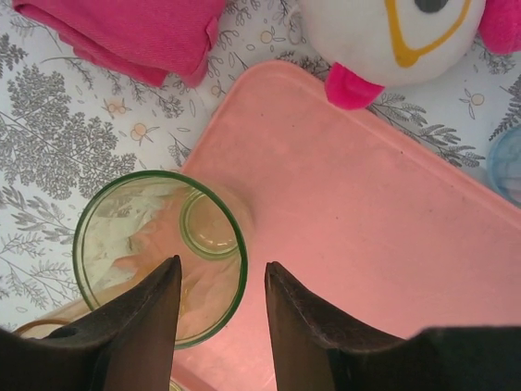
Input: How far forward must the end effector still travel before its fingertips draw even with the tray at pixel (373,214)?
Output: Around 103mm to go.
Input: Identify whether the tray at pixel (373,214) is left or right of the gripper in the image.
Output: I'd say right.
